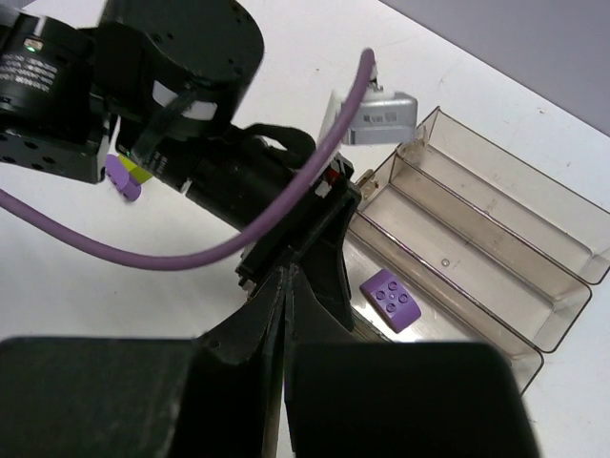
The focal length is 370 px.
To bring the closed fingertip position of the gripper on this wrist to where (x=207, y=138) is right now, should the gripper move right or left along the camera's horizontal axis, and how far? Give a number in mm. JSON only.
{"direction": "left", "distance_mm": 49}

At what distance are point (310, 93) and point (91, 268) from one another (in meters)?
0.364

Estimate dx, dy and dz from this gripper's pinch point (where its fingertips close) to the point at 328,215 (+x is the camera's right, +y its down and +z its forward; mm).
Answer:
(20, -28, 74)

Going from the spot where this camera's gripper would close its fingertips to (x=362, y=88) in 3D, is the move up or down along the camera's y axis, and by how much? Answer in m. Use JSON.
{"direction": "up", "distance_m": 0.088}

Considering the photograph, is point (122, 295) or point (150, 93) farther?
point (122, 295)

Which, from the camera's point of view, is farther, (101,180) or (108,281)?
(108,281)

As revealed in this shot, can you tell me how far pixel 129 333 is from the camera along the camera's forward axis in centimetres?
41.1

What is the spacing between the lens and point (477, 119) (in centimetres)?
48.2

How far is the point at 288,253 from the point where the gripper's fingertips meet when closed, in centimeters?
8.2

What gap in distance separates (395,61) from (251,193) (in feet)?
1.343

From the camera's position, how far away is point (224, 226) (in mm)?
453

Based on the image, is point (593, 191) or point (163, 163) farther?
point (593, 191)

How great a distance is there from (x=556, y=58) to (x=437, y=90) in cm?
13.9

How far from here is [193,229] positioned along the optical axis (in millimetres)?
455

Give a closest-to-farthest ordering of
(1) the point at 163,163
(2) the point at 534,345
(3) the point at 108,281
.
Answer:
(1) the point at 163,163
(2) the point at 534,345
(3) the point at 108,281

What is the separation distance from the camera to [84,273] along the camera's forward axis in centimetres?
44.5

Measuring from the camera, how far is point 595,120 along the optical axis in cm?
45.8

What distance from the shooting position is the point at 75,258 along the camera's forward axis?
0.454 metres

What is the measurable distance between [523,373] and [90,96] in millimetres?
402

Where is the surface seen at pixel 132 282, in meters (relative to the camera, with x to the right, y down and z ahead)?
(-0.201, 0.056, 0.434)

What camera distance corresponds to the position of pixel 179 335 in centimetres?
40.5

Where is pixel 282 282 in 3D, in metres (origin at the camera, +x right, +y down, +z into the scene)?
(-0.008, 0.016, 0.124)

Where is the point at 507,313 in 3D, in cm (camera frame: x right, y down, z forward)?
(21.0, 8.2, 38.4)

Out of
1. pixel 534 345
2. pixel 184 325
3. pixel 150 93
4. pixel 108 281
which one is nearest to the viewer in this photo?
pixel 150 93

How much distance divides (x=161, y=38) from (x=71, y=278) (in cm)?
38.7

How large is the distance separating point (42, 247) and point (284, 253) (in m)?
0.393

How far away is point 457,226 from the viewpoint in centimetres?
41.9
